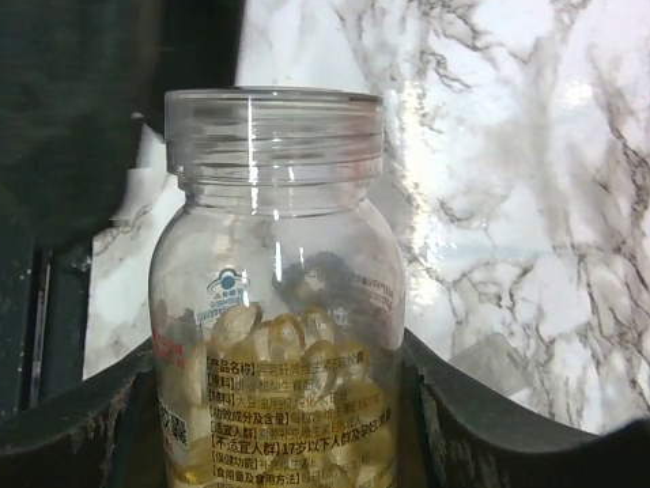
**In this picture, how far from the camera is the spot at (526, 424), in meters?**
0.076 meters.

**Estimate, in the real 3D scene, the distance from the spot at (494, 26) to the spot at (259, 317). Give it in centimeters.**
28.8 centimeters.

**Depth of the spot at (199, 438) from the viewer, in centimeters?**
9.3 centimeters.

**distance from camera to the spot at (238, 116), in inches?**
3.2 inches.

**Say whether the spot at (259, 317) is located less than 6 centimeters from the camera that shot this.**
Nope.

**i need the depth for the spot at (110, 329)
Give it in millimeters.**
294 millimeters.

